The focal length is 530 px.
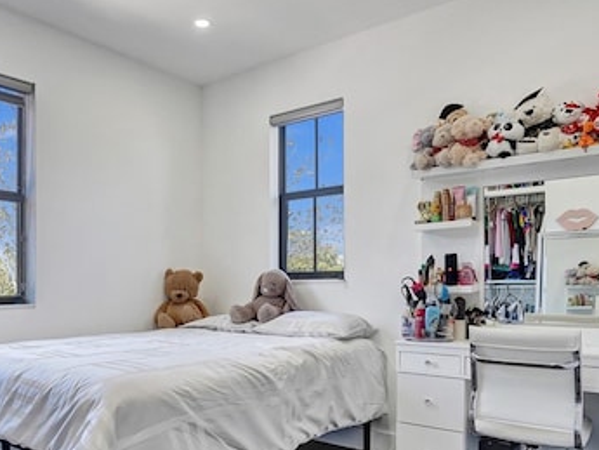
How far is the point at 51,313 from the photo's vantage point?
11.1 feet

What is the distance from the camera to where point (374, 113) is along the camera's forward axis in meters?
3.79

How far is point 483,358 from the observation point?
258 cm

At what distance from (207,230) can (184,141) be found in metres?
0.78

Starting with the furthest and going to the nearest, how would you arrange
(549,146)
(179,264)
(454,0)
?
(179,264) > (454,0) > (549,146)

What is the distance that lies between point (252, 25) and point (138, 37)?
83 centimetres

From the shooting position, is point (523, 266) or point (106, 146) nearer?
point (523, 266)

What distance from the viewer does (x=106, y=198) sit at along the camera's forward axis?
3.86m

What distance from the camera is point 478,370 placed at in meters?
2.60

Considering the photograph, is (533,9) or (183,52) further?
(183,52)

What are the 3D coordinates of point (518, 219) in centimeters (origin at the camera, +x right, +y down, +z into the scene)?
(125, -2, 316)

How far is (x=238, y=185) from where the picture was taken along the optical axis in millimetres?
4433

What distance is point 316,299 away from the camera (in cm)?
392

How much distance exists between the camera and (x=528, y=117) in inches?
122

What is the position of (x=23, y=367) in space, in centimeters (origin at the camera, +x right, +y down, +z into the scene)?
(-121, 62, 218)

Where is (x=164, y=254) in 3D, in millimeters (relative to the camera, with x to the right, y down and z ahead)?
(-1122, 248, 4260)

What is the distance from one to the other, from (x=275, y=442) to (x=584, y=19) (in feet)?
9.15

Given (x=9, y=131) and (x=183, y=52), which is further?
(x=183, y=52)

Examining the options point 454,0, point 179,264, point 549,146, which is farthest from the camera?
point 179,264

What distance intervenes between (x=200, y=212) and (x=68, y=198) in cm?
129

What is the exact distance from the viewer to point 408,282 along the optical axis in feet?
11.3

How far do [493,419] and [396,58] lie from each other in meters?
2.39

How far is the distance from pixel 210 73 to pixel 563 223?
2.93 meters
